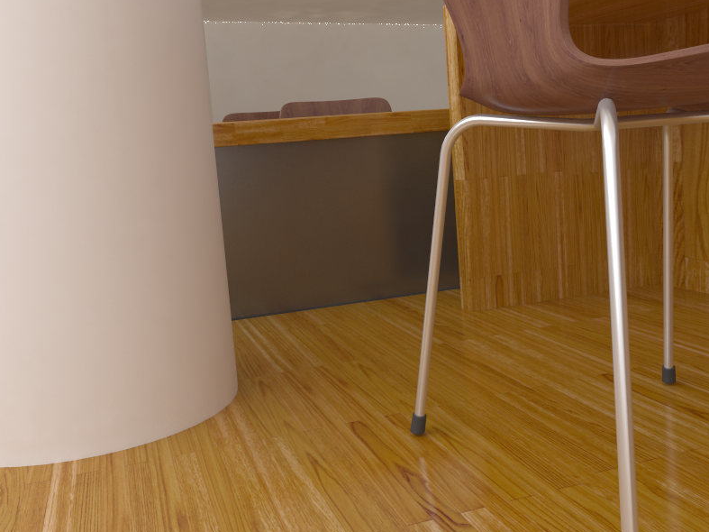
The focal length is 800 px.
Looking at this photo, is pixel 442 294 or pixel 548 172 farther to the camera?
pixel 442 294

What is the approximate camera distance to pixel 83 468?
3.09 feet

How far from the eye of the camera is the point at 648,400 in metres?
1.00

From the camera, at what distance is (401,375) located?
1200mm

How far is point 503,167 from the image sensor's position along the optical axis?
5.13 feet

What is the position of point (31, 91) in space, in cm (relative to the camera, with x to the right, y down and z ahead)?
(-36, -20, 91)

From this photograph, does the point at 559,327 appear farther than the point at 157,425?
Yes

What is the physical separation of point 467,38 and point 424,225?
104cm

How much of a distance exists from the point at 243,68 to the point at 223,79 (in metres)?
0.36

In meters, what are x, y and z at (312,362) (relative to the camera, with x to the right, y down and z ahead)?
(-0.07, 0.16, 1.32)

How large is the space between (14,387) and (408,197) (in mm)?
1020

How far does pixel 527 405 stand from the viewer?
3.36 ft

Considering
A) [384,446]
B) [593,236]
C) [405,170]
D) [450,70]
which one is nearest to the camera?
[384,446]

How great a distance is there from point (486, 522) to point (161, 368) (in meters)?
0.47

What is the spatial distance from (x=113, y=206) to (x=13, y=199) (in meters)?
0.11

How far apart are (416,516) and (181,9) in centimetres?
69

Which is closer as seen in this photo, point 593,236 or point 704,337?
point 704,337

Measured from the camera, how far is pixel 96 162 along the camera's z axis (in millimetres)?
943

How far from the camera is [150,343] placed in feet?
3.28

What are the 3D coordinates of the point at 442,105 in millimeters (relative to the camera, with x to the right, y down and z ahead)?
(1494, -2704, 13390)

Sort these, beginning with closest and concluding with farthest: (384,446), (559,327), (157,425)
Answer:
(384,446)
(157,425)
(559,327)

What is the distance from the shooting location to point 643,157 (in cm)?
166

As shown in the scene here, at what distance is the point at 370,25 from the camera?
12850mm
